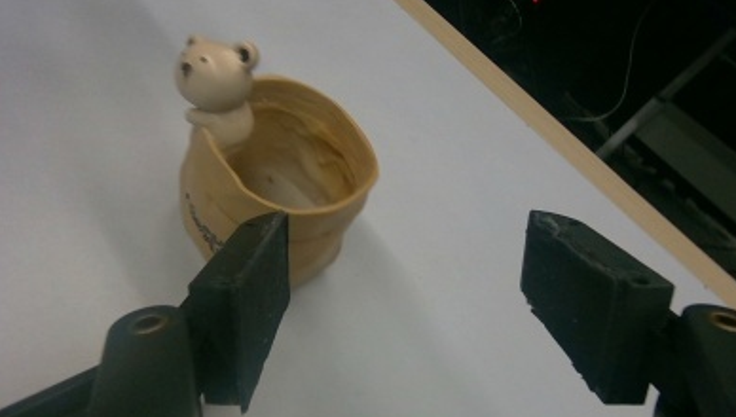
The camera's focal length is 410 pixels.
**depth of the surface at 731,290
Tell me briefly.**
From where the picture was taken, the surface at 731,290 is about 38.0 cm away.

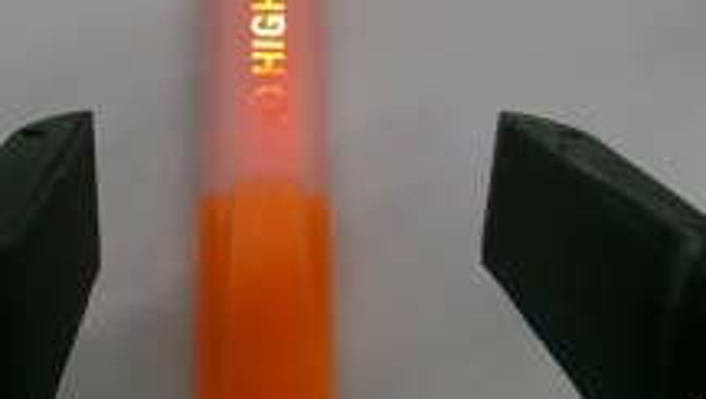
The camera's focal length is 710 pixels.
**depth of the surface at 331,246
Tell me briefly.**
From where the picture was taken, the surface at 331,246 is about 14.2 cm away.

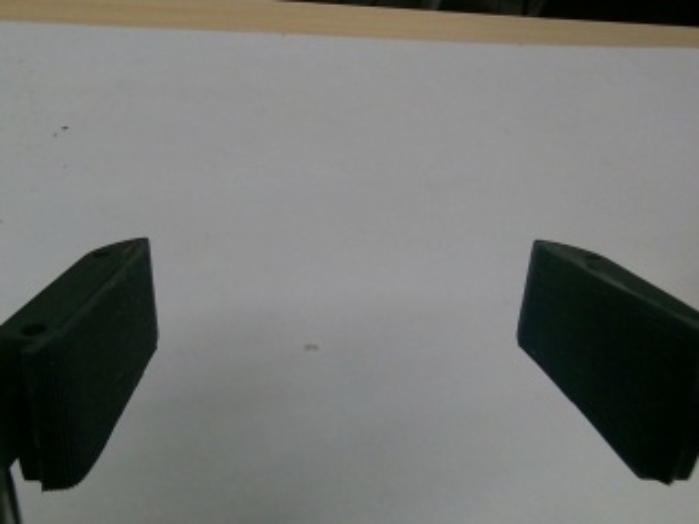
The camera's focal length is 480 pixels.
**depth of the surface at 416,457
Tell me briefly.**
From where the picture was taken, the surface at 416,457 is about 16.3 cm away.

